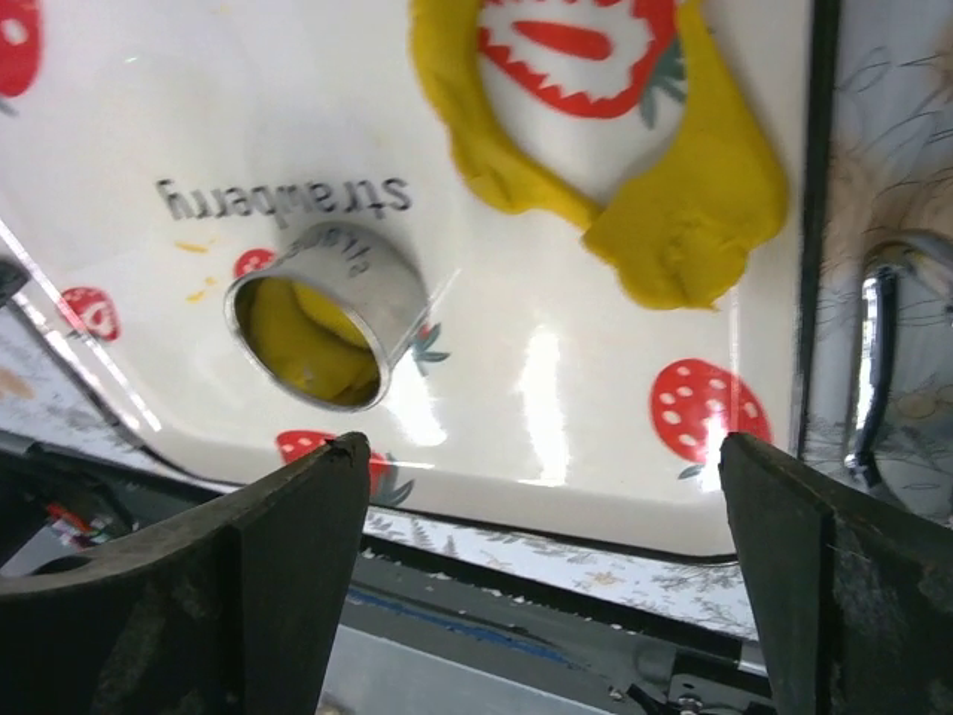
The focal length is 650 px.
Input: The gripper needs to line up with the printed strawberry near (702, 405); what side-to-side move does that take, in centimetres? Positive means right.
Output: +5.5
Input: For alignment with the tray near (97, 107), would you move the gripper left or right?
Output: left
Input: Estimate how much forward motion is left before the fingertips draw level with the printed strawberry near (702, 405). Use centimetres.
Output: 5.2
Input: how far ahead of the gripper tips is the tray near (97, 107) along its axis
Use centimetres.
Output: 12.9
